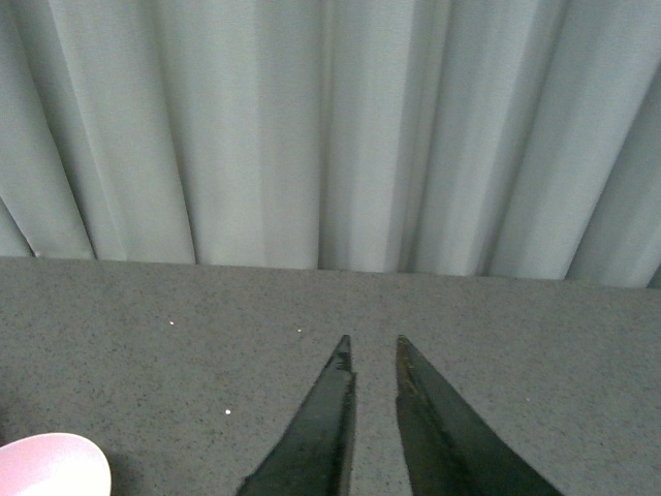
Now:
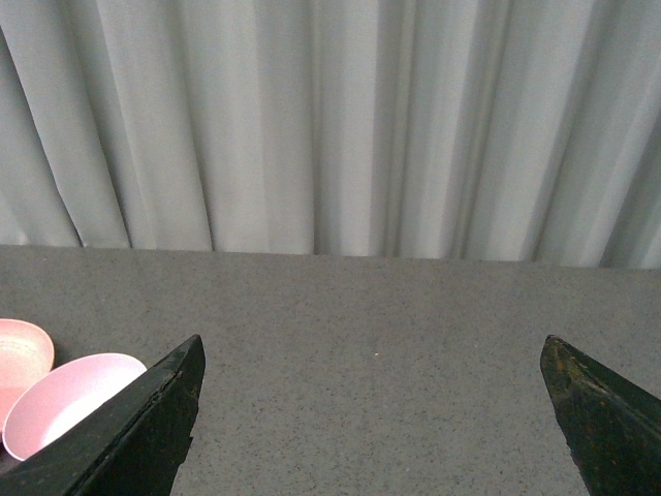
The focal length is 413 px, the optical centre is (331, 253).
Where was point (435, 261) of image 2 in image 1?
[463, 280]
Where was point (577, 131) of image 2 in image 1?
[640, 129]
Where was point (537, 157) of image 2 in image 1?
[595, 160]
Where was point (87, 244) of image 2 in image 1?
[39, 254]
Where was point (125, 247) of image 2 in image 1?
[88, 258]
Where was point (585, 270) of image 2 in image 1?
[635, 292]
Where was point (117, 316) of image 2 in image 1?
[73, 357]
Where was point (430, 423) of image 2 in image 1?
out of view
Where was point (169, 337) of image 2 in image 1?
[141, 389]
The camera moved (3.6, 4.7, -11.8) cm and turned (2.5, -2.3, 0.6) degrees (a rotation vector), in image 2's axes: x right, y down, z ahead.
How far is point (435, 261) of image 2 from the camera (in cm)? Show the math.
Match in image 1: (463, 280)
Lens distortion: small
With the camera's turn undone = (463, 280) rotated by (-2.5, 2.3, -0.6) degrees = (482, 297)
Disparity in x = 482 - 435 = 47 px
Pixels from centre = 482 - 331 = 151 px
Depth = (focal length * move right - pixels from centre * move ahead) / disparity = (413 * 3.6 - 151 * (-11.8)) / 47 = (1486.8 - (-1781.8)) / 47 = 3268.6 / 47 = 69.5 cm
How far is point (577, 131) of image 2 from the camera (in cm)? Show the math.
Match in image 1: (640, 129)
Lens distortion: small
With the camera's turn undone = (640, 129) rotated by (-2.5, 2.3, -0.6) degrees = (661, 141)
Disparity in x = 661 - 577 = 84 px
Pixels from centre = 661 - 331 = 330 px
Depth = (focal length * move right - pixels from centre * move ahead) / disparity = (413 * 3.6 - 330 * (-11.8)) / 84 = (1486.8 - (-3894)) / 84 = 5380.8 / 84 = 64.1 cm
